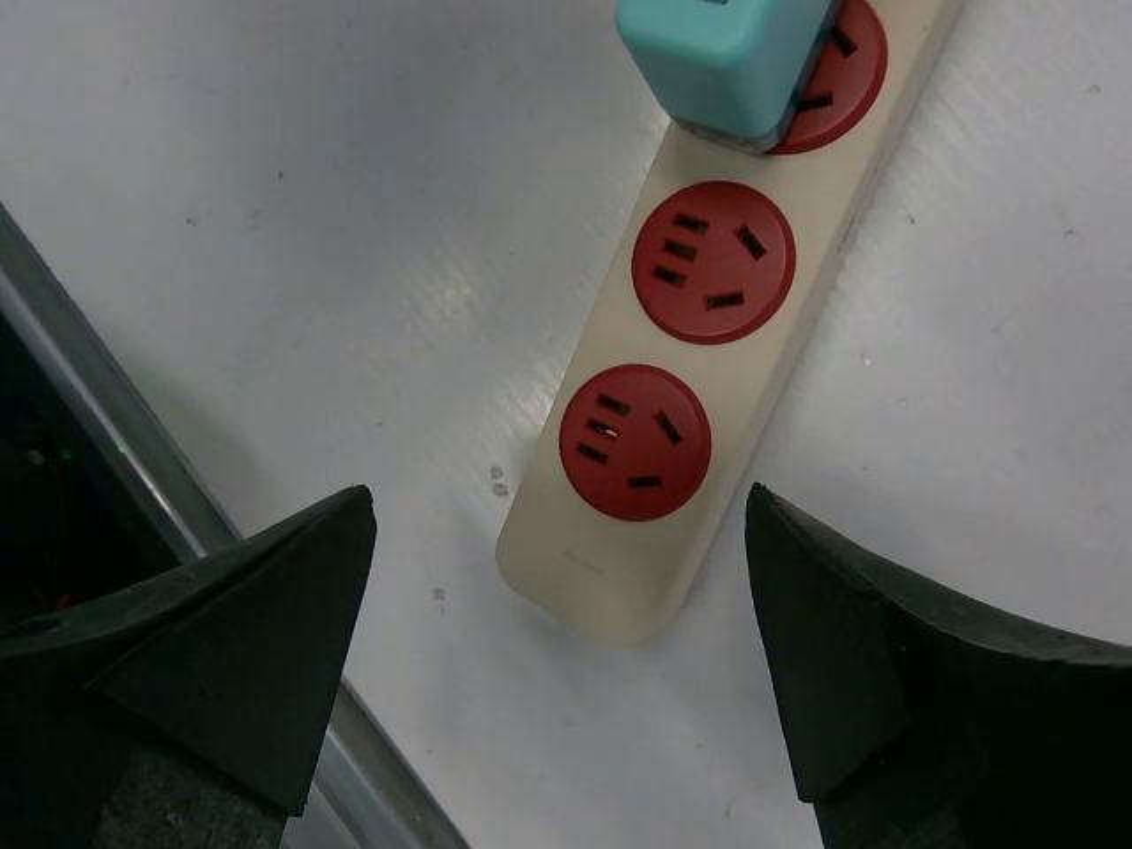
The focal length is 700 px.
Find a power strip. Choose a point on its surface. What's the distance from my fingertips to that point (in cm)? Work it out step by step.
Where the fingertips would meet: pixel (555, 507), depth ≈ 14.9 cm
Power strip: pixel (607, 552), depth ≈ 16.8 cm
Forward = object depth - fingertip depth = 16.8 - 14.9 = 1.9 cm
Right of the fingertips ≈ 1.2 cm
Down from the fingertips ≈ 1.3 cm
Straight-line distance = √(forward² + right² + down²) = √(1.9² + 1.2² + 1.3²) = 2.6 cm
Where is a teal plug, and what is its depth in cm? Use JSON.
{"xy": [726, 66], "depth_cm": 11.2}
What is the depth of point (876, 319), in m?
0.178
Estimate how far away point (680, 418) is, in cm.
15.9
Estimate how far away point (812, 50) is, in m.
0.137
